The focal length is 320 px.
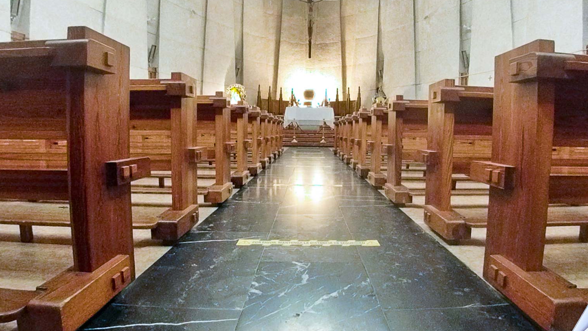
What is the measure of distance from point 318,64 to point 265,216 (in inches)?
512

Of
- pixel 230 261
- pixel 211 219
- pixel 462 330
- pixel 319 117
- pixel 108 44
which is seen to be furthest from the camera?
pixel 319 117

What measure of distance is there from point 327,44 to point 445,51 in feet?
21.5

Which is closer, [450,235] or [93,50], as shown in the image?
[93,50]

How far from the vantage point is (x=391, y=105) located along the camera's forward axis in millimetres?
2833

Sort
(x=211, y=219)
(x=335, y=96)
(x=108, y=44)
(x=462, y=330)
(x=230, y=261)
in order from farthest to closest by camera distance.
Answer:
(x=335, y=96) > (x=211, y=219) > (x=230, y=261) > (x=108, y=44) > (x=462, y=330)

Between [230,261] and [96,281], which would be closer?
[96,281]

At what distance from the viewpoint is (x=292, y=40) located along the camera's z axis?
1412cm

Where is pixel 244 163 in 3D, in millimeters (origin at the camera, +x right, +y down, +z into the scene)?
(-570, -28, 3876)

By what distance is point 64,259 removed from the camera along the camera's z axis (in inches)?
66.6

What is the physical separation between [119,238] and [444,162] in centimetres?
178

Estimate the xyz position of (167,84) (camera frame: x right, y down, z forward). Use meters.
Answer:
(-0.79, -0.51, 2.05)

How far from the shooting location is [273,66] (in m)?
13.8

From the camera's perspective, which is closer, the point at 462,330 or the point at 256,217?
the point at 462,330

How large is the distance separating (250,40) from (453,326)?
519 inches

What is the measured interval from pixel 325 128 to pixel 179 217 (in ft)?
31.5

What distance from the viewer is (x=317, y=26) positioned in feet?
46.9

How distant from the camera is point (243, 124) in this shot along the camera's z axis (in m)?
3.55

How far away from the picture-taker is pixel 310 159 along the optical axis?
6571mm

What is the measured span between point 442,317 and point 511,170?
598mm

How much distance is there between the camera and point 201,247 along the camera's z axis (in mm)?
1835

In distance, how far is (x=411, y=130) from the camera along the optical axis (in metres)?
3.44

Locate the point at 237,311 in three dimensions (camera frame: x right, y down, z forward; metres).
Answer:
(-0.20, 0.52, 1.19)
